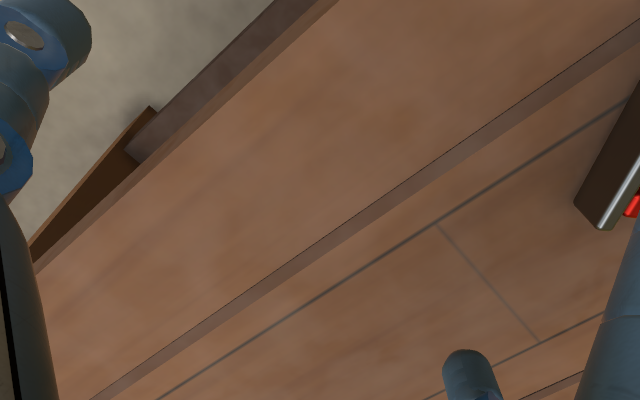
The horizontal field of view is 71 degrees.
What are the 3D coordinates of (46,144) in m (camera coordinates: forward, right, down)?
(1.032, -0.626, -0.127)

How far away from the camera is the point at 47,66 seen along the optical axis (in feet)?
0.270

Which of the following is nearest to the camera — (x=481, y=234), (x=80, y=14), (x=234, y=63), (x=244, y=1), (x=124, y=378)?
(x=80, y=14)

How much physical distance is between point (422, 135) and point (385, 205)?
0.045 m

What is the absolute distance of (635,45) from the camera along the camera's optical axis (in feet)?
0.698

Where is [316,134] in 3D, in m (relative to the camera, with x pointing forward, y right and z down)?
(0.233, -0.002, -0.034)

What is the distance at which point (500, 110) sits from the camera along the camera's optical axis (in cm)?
22.9

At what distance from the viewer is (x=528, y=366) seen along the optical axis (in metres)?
0.337

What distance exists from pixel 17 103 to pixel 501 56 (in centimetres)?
20.3

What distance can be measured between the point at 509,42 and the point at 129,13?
2.861ft

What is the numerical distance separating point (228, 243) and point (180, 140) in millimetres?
67

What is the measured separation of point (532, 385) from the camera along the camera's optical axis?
13.74 inches

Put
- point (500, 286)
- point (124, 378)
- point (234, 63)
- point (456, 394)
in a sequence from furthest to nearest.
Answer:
point (234, 63), point (124, 378), point (500, 286), point (456, 394)

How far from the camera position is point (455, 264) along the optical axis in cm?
28.2

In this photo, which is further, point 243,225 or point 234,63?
point 234,63

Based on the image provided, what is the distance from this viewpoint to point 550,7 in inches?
7.99

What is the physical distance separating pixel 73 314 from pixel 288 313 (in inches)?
5.58

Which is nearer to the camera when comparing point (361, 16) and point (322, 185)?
point (361, 16)

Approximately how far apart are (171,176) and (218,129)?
0.039 meters

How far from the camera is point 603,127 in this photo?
0.235 metres

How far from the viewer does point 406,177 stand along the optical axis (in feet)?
0.814

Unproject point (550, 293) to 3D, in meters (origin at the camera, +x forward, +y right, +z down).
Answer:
(0.297, 0.152, 0.062)
